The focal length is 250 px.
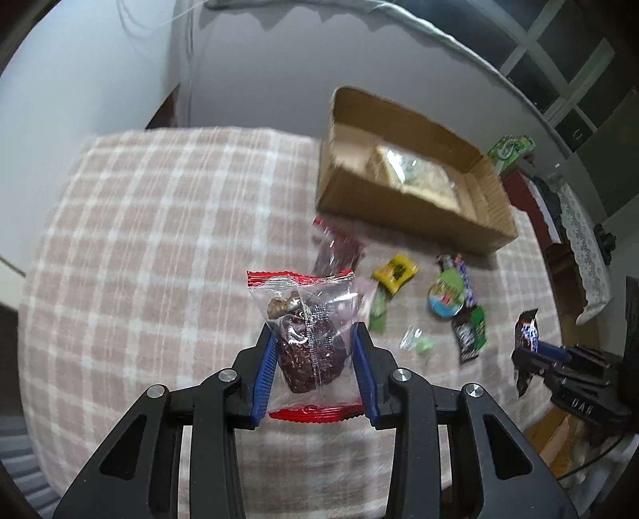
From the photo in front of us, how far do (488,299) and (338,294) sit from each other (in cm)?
24.9

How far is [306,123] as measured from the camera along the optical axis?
68.1 centimetres

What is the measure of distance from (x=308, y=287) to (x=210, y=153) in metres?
0.201

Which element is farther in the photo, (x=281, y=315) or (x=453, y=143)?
(x=453, y=143)

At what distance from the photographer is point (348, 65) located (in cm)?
48.9

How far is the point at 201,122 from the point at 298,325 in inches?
30.80

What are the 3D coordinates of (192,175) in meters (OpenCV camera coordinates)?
(-0.124, -0.091, 0.216)

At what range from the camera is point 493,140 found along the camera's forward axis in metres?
0.673

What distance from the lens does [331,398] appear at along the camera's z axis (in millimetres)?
108

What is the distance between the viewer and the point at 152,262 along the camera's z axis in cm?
17.5

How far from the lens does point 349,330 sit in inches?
4.88

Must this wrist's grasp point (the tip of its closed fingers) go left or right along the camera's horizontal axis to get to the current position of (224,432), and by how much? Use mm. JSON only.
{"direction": "left", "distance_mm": 23}

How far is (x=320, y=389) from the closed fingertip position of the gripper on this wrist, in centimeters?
3.4

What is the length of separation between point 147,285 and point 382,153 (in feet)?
0.868

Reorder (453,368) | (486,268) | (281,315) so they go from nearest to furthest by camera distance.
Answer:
(281,315)
(453,368)
(486,268)

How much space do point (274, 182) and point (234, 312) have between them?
0.439 feet

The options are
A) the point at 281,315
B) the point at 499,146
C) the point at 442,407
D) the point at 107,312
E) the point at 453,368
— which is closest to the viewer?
the point at 442,407

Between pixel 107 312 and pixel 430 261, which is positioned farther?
pixel 430 261

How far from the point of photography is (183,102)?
0.536 meters

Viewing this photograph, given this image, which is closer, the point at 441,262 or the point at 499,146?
the point at 441,262

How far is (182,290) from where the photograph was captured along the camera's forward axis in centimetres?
17.5

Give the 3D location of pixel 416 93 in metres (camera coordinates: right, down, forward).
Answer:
(0.302, -0.512, 0.555)

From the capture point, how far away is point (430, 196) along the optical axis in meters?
0.231

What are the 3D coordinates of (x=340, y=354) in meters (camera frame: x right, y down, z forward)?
(0.013, 0.045, 0.117)

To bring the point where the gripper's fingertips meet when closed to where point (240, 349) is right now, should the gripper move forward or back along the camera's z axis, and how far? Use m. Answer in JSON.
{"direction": "forward", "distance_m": 0.039}

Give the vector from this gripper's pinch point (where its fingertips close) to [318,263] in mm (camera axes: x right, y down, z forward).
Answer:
(4, -36, 72)

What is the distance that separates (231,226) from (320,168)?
0.120m
